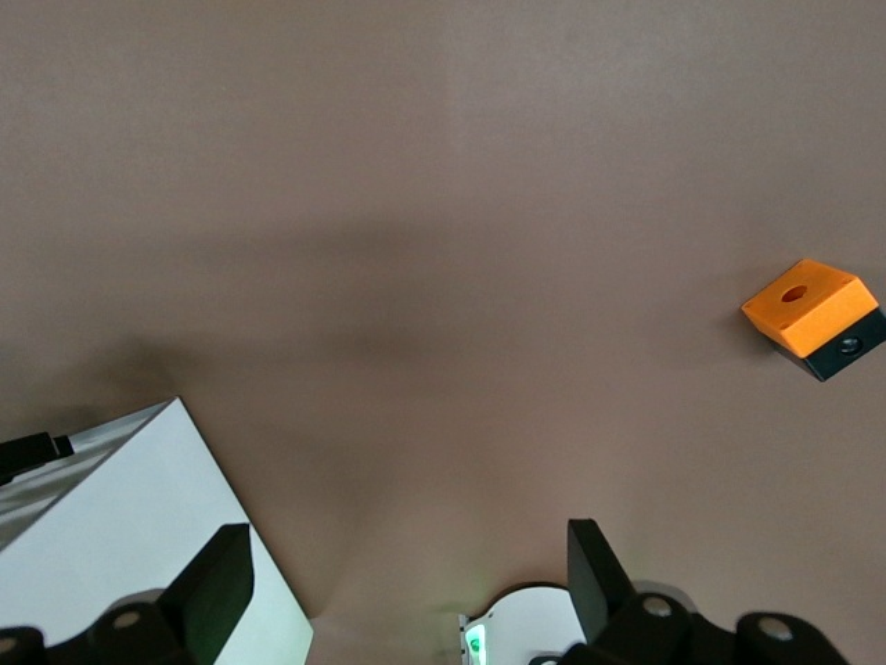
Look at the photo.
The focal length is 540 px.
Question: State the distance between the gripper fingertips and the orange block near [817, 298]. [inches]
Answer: 17.3

